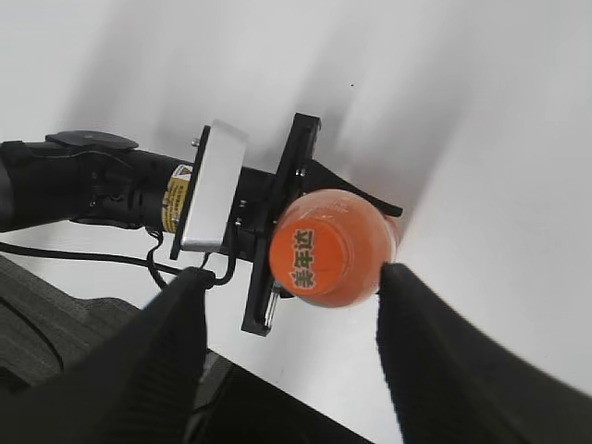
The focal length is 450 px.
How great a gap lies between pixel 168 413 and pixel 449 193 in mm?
331

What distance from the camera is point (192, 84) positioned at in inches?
17.44

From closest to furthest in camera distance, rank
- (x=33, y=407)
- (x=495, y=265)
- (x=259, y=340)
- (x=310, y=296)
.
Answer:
(x=33, y=407) → (x=310, y=296) → (x=495, y=265) → (x=259, y=340)

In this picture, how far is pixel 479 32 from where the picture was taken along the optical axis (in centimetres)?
37.4

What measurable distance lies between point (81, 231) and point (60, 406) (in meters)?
0.454

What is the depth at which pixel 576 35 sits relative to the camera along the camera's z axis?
35.5 centimetres

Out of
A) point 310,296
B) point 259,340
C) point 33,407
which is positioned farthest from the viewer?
point 259,340

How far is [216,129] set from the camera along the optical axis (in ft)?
0.814

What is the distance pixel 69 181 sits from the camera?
0.300 m

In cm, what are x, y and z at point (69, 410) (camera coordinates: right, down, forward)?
(-3.1, 2.8, 6.3)

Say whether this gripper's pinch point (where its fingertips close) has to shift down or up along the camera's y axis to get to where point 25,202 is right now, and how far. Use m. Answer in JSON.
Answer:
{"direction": "up", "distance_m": 0.027}

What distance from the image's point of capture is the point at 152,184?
12.57 inches

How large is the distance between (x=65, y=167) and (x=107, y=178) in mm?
29

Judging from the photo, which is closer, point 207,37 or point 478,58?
point 478,58

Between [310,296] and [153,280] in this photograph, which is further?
[153,280]

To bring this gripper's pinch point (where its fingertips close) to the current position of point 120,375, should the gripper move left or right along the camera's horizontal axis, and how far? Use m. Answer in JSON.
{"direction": "left", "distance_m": 0.027}

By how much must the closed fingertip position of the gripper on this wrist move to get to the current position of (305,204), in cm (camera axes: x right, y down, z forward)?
(0.5, -2.5, 8.7)

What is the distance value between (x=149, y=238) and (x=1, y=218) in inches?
7.62

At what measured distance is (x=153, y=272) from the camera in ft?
1.230

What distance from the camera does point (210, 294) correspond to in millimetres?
436

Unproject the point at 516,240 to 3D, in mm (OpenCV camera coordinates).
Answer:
(174, 28, 365)

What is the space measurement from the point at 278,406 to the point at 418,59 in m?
0.406

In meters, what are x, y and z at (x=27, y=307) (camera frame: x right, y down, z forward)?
(-0.869, 0.330, 1.469)

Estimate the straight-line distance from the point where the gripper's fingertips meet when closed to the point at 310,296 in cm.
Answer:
5.2

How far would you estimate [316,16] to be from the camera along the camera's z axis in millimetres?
410

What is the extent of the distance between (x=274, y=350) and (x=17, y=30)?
1.445 ft

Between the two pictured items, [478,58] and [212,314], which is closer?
[478,58]
